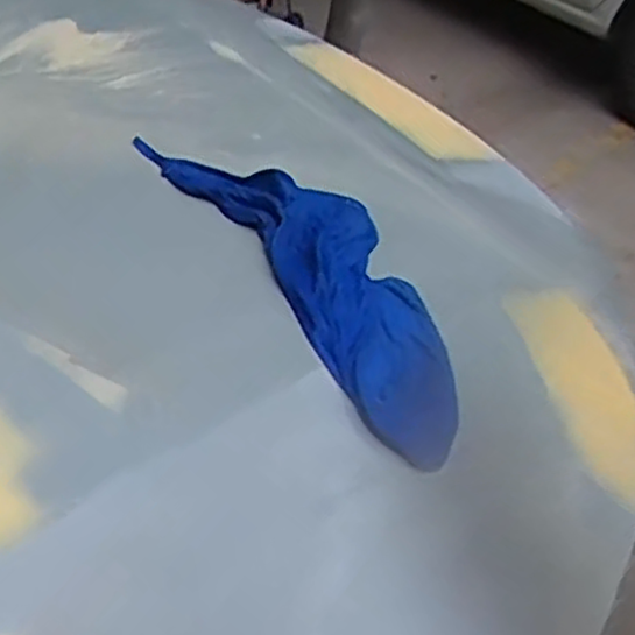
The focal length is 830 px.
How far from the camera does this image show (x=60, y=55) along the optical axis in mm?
1018

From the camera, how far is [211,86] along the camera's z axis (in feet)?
3.471

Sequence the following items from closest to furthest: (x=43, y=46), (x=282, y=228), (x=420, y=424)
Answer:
(x=420, y=424), (x=282, y=228), (x=43, y=46)

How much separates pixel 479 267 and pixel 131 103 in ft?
1.560

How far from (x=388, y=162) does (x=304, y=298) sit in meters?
0.352

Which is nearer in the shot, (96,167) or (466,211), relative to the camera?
(96,167)

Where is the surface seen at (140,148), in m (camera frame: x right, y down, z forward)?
(-0.195, -0.186, 0.904)

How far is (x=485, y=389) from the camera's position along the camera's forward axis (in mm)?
1091

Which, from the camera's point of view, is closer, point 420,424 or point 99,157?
point 420,424

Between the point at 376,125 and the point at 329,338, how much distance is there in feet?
1.462

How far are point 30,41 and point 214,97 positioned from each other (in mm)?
238

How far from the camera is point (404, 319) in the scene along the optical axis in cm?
80.9

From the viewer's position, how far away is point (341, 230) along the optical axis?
861 mm

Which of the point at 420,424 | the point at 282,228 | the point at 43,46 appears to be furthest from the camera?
the point at 43,46

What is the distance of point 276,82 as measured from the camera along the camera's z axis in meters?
1.125

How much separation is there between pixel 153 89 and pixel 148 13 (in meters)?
0.308

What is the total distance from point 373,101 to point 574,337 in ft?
1.787

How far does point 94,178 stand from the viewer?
856 mm

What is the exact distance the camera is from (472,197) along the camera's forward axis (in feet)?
3.472

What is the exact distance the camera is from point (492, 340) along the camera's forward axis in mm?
1083

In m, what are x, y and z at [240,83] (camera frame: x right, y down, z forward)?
(-0.102, -0.310, 1.100)

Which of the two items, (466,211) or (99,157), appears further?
(466,211)

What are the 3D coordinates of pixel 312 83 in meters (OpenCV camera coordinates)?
(-0.007, -0.320, 1.145)
